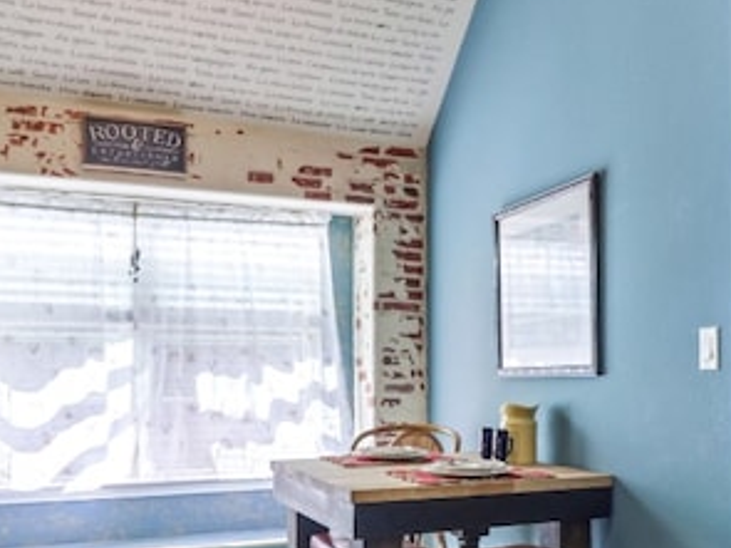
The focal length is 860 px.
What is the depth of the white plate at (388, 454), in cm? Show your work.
Opposite edges: (352, 452), (436, 455)
True size: about 29.9 cm
Apparent size = sqrt((436 - 352)^2 + (455 - 452)^2) = 84 px
Distance = focal length * true size / apparent size = 860 * 29.9 / 84 = 306.1 cm
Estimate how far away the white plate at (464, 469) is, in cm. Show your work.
Opposite edges: (428, 469), (511, 469)
True size: about 25.6 cm
Apparent size = 511 - 428 = 83 px
Distance = focal length * true size / apparent size = 860 * 25.6 / 83 = 265.3 cm
